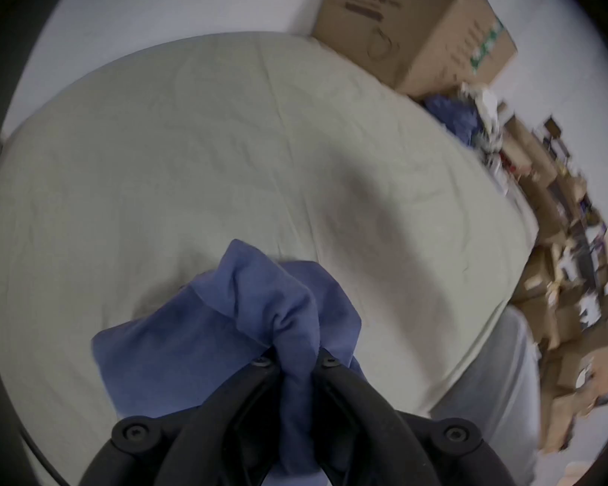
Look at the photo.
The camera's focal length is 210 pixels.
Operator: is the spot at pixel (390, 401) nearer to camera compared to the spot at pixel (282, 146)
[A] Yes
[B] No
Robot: A
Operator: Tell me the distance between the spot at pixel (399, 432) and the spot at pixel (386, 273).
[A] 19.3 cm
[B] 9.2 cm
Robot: A
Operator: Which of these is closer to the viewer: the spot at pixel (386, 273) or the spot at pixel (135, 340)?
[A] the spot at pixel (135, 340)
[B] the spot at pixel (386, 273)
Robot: A
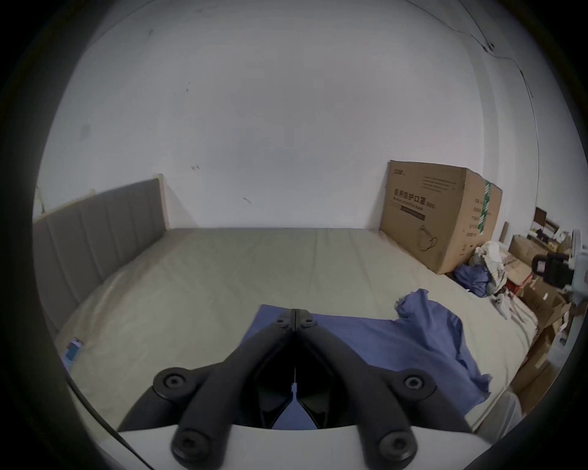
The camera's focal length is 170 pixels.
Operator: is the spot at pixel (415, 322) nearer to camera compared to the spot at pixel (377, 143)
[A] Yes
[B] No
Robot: A
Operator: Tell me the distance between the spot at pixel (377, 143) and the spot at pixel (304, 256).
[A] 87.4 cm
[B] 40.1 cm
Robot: A
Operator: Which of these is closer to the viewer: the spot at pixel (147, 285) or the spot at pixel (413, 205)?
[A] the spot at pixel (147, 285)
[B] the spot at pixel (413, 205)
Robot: A
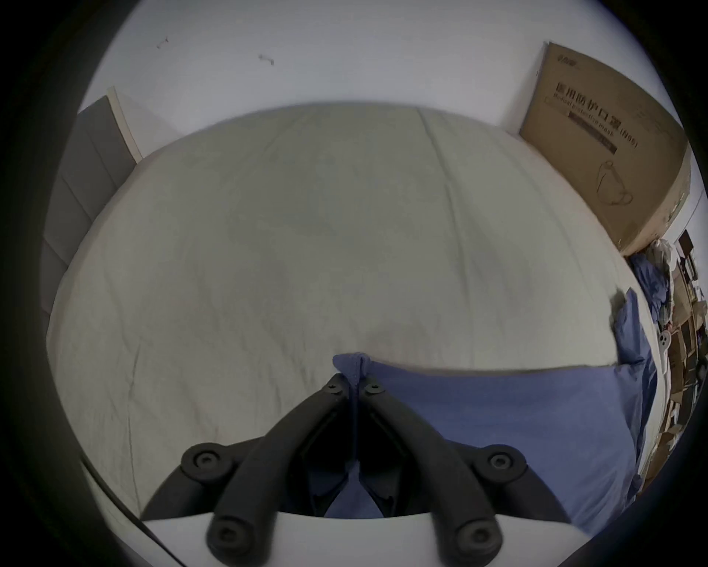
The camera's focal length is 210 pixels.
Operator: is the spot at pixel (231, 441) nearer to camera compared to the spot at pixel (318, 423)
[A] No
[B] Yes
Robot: A
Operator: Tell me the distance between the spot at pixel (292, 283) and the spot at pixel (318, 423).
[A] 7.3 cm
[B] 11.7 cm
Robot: B
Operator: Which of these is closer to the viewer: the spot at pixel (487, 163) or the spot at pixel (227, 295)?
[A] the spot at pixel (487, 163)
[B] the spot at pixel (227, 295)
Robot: B
